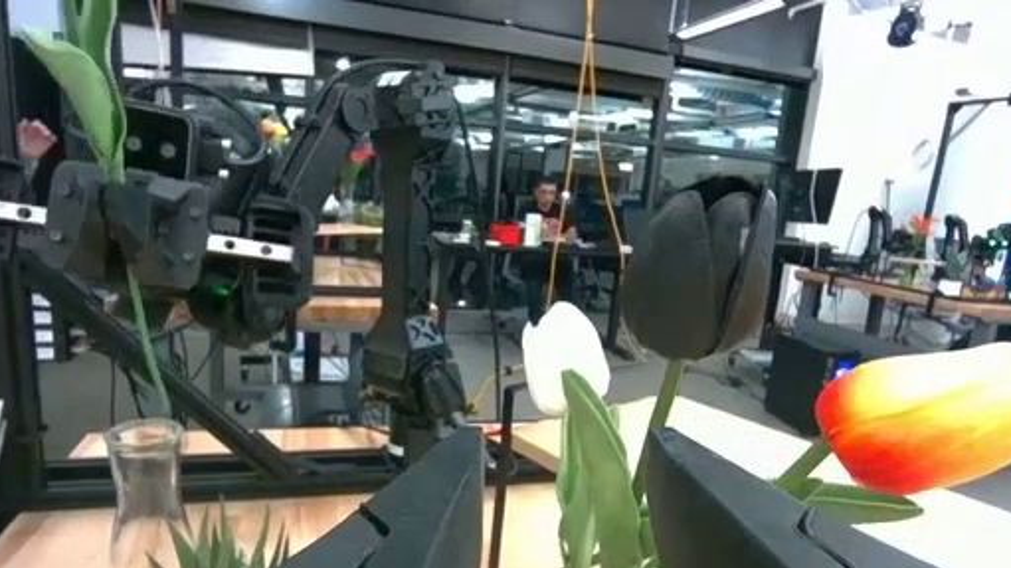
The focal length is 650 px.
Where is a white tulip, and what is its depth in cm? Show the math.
Position in the image: (564, 339)
Endpoints: (527, 373), (601, 340)
Size in pixels = √((601 - 527)² + (373 - 340)²) = 81 px
Real size ≈ 3.4 cm
Distance from the camera = focal length × real size / size in pixels = 650 × 3.4 / 81 = 27.3 cm
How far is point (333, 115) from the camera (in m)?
0.52
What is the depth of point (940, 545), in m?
0.35
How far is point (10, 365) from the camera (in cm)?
53.1
